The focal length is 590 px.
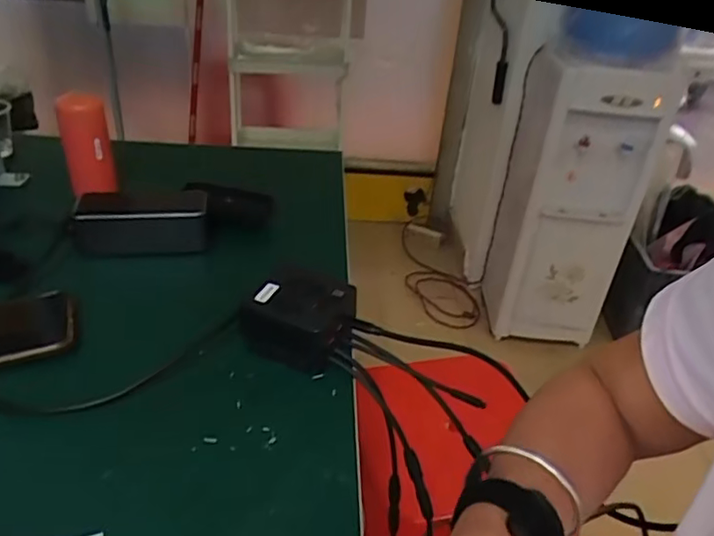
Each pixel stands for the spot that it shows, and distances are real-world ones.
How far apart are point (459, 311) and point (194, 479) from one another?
1.725m

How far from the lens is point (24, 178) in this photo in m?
0.736

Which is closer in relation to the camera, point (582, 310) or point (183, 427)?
point (183, 427)

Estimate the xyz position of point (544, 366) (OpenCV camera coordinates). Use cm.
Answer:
(59.7, 31.4, 186.7)

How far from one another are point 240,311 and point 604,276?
150.9cm

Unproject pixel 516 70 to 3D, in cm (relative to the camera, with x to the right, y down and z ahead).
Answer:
(48.2, -59.4, 177.2)

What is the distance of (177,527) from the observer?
36.7 centimetres

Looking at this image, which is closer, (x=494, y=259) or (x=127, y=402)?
(x=127, y=402)

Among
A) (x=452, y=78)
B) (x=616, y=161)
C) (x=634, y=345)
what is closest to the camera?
(x=634, y=345)

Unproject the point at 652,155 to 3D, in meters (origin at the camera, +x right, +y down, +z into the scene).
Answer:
(0.768, -0.291, 1.526)

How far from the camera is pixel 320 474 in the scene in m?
0.407

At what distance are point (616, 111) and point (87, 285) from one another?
1.310m

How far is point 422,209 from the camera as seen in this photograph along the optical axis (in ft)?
8.527

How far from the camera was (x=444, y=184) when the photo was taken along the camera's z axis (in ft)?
8.303

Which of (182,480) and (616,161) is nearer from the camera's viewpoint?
(182,480)

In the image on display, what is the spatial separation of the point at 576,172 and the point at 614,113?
17.8 centimetres

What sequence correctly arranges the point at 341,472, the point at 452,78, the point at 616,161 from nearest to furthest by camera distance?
1. the point at 341,472
2. the point at 616,161
3. the point at 452,78

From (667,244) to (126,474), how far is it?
1.909 metres

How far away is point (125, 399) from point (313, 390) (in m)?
0.144

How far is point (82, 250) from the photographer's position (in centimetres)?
60.4

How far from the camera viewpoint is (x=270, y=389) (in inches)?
18.45

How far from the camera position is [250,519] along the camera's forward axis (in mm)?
377

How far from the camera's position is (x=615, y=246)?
1.691m
